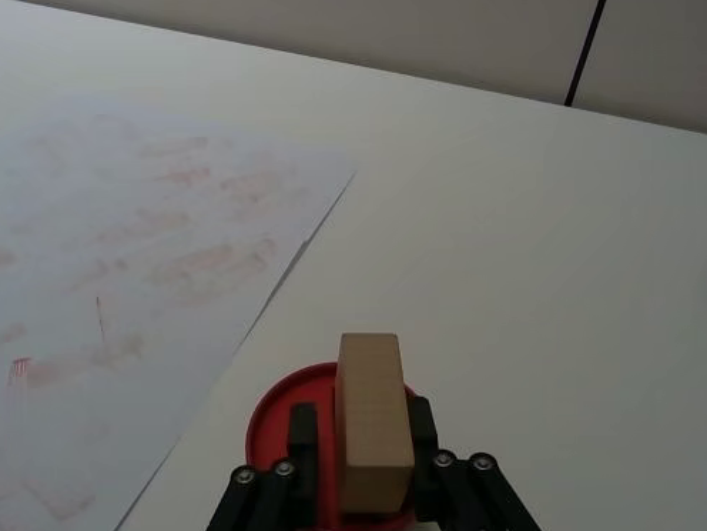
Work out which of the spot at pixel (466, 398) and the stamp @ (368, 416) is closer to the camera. stamp @ (368, 416)
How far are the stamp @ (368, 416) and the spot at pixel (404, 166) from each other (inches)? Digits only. 7.7
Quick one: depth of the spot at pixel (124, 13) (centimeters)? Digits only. 46.2
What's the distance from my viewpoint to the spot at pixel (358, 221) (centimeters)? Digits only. 29.0
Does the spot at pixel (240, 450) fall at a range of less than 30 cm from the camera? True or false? True
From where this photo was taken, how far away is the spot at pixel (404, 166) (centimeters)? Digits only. 32.8
